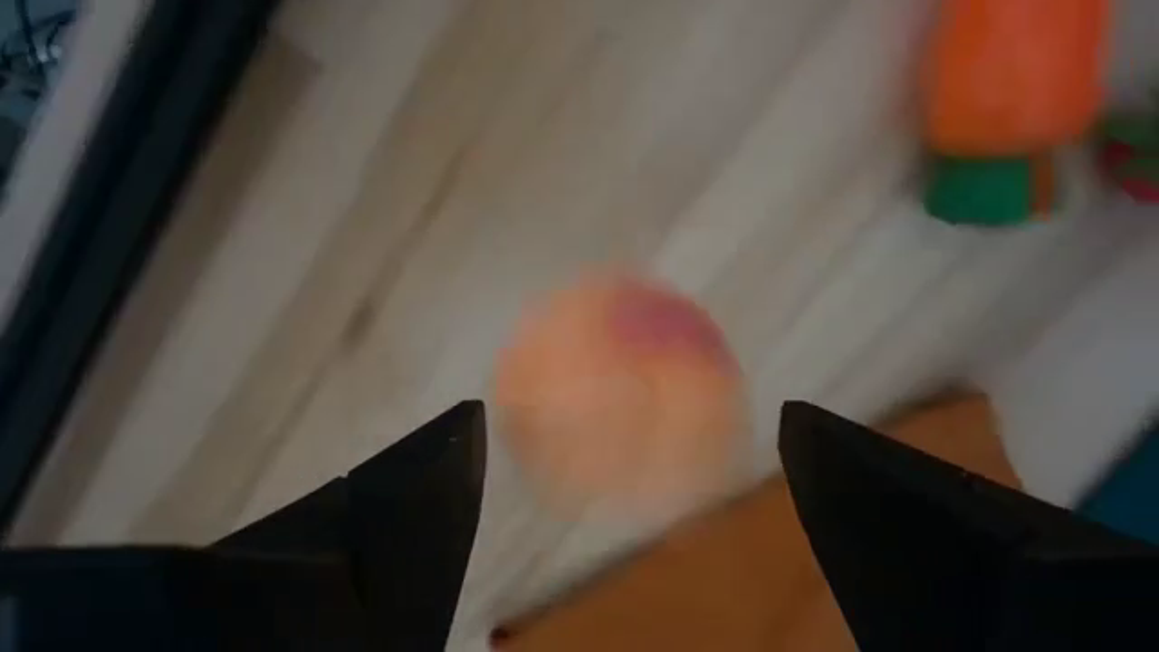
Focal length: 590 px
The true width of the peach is 9.3 centimeters.
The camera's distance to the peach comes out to 21.8 centimeters.
